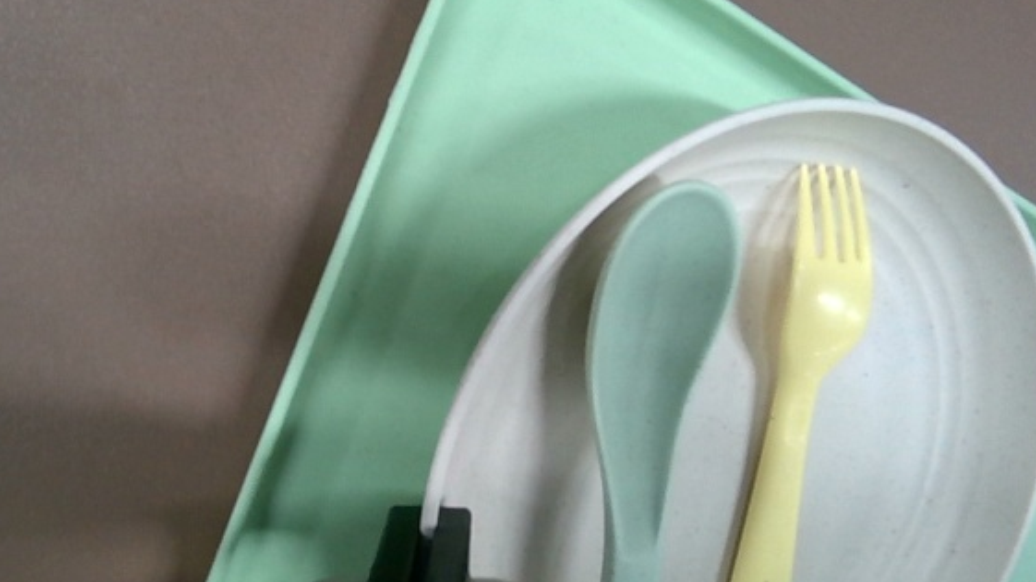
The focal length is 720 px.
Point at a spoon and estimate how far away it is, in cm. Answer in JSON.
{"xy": [671, 270], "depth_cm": 15.8}
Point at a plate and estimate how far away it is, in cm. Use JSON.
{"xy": [933, 418], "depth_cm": 20.5}
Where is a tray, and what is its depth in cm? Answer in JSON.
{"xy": [567, 50], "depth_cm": 18.6}
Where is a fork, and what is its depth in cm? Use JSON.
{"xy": [830, 294], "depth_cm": 17.9}
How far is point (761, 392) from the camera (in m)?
0.192
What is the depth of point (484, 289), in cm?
18.8
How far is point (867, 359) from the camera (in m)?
0.199
